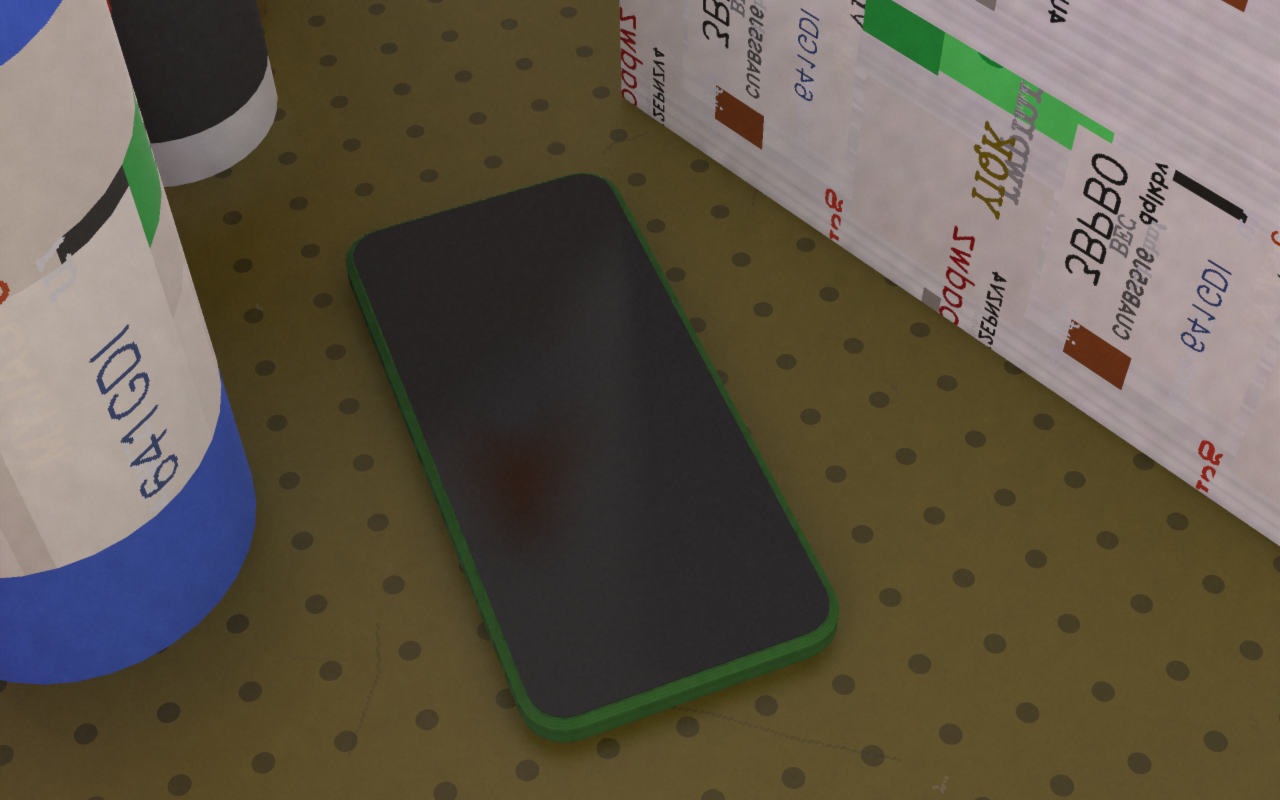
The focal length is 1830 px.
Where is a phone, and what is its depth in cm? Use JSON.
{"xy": [586, 458], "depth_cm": 39.1}
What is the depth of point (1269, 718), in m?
0.361
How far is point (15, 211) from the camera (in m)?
0.276
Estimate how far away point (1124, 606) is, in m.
0.377
